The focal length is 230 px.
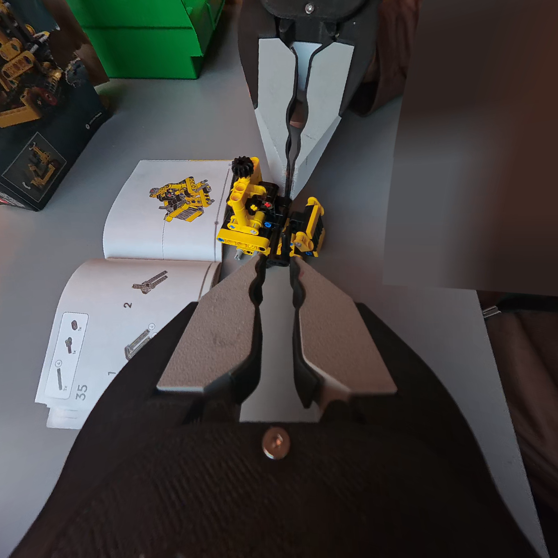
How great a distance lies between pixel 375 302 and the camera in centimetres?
18.0

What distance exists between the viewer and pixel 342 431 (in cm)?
5.2

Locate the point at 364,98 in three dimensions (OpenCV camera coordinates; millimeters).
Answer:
(95, -201, 261)

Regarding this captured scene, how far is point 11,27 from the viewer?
7.06 inches

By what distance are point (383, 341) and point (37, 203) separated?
310 mm

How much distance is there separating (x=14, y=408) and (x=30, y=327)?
56 millimetres

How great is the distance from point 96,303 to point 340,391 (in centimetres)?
17.4

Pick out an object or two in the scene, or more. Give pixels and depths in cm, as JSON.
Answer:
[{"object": "green box", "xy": [144, 39], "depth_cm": 26.2}, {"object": "open booklet", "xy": [163, 229], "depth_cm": 19.7}, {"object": "grey table", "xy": [362, 211], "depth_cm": 21.3}, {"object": "dark box", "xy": [39, 121], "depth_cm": 21.0}]

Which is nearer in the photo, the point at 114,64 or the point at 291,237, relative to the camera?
the point at 291,237

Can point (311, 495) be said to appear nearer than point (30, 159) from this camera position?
Yes

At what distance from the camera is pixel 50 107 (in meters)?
0.215

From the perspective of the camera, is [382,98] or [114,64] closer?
[382,98]

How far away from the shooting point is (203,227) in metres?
0.196

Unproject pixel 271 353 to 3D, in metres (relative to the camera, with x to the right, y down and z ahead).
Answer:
(-0.006, 0.053, 0.168)

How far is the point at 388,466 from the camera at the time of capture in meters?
0.047

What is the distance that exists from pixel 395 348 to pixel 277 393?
106 mm

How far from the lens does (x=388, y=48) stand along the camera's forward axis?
231 millimetres

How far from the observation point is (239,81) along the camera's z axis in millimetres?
295
